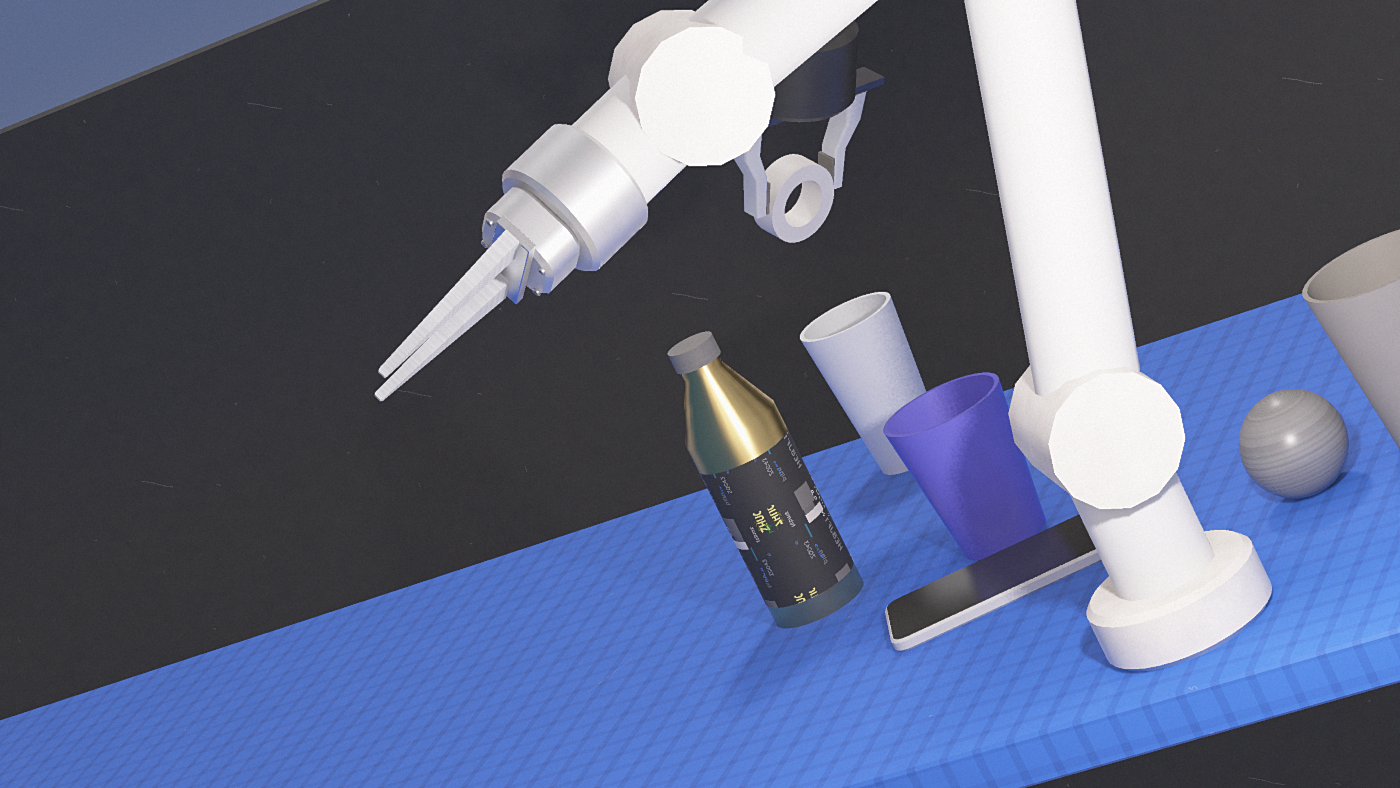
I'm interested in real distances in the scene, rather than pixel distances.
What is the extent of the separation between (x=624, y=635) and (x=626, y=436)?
59.6 centimetres

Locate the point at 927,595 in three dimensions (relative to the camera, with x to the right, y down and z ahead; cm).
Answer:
(13.7, 12.1, 269.3)

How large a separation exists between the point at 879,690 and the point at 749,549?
0.189 meters

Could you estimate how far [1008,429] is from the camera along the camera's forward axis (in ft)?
8.902

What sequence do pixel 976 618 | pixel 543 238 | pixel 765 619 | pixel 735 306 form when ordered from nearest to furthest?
pixel 543 238
pixel 976 618
pixel 765 619
pixel 735 306

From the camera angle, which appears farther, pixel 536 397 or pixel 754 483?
pixel 536 397

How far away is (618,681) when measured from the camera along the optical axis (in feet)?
9.308

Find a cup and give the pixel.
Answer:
[866,368]

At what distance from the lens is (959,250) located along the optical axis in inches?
131.30

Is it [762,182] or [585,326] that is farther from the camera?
[585,326]

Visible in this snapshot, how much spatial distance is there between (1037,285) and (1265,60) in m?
0.842

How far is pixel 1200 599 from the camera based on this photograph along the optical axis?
2.420 m

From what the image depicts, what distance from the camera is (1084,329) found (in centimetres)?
239.9

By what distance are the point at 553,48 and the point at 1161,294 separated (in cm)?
49.4

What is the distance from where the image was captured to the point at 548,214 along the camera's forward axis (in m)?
2.371

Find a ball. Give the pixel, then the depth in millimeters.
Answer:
[1293,443], 2539 millimeters

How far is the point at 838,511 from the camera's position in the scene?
2.946 meters

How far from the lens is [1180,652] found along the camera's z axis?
242.7 cm

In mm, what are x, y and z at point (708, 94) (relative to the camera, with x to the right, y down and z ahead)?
(5, -160, 2392)
